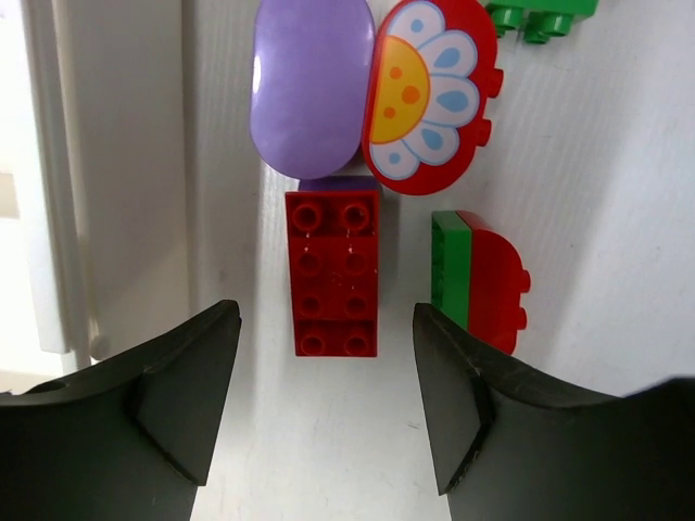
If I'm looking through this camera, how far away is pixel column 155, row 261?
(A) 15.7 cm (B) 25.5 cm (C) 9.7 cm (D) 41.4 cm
A
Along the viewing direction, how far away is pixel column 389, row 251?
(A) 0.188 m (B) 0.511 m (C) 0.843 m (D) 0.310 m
A
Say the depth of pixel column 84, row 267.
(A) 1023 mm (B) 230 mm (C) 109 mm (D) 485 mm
C
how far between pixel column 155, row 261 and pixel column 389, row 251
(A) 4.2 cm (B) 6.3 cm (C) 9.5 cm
C
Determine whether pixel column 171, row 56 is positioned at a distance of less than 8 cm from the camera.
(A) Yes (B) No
B
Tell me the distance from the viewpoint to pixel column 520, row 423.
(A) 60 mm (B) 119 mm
A
